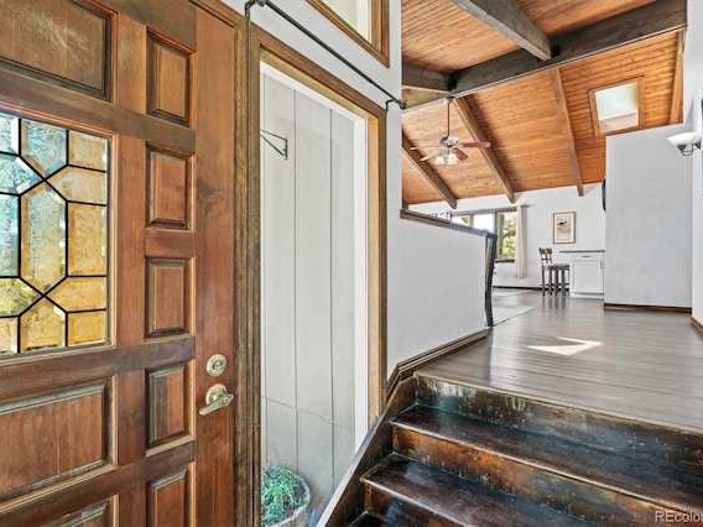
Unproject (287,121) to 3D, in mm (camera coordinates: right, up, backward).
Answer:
(-387, 855, -2260)

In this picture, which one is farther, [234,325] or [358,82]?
[358,82]

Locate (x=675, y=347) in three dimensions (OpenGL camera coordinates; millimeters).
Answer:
(2540, -657, -3049)

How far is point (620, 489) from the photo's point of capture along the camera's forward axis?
146 cm

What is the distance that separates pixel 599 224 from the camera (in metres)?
9.00

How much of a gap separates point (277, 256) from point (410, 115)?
22.1ft

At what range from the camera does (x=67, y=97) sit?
34.3 inches

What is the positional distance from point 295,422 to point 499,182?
859 centimetres

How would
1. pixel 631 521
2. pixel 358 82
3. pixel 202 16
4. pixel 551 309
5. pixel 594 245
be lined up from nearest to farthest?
pixel 202 16 → pixel 631 521 → pixel 358 82 → pixel 551 309 → pixel 594 245

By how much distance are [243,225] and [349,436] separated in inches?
60.4

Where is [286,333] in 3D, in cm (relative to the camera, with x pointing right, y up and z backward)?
(-43, -46, -244)

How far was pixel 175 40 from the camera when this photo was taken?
1.08 meters

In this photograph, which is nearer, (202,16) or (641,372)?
(202,16)

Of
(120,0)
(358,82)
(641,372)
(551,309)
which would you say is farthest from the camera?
(551,309)

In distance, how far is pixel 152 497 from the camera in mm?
1032

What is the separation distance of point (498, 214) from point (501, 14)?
22.3 ft

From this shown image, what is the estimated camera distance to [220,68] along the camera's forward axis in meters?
1.21

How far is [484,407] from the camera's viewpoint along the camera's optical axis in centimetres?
207

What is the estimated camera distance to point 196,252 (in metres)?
1.14

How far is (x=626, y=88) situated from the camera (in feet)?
22.2

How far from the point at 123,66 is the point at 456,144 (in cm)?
600

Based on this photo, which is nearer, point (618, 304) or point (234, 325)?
point (234, 325)

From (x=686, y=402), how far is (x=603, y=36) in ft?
17.3
